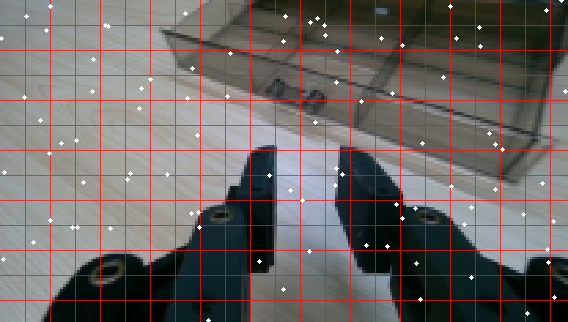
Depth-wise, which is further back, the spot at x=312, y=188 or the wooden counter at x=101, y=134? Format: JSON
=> {"result": "wooden counter at x=101, y=134"}
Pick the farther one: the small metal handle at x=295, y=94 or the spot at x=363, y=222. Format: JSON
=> {"result": "small metal handle at x=295, y=94"}
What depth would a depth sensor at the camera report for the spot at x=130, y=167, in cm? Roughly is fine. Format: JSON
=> {"result_cm": 17}
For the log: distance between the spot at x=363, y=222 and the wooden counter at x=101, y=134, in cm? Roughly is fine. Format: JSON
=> {"result_cm": 18}
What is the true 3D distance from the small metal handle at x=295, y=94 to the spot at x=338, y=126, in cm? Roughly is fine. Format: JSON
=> {"result_cm": 3}
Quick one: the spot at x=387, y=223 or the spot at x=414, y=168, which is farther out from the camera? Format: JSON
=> {"result": "spot at x=414, y=168"}
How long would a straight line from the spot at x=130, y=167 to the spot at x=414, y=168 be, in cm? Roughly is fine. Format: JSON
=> {"result_cm": 15}
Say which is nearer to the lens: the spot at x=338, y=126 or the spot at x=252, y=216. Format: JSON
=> {"result": "spot at x=252, y=216"}
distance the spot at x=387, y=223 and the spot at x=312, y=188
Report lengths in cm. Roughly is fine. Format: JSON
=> {"result_cm": 7}
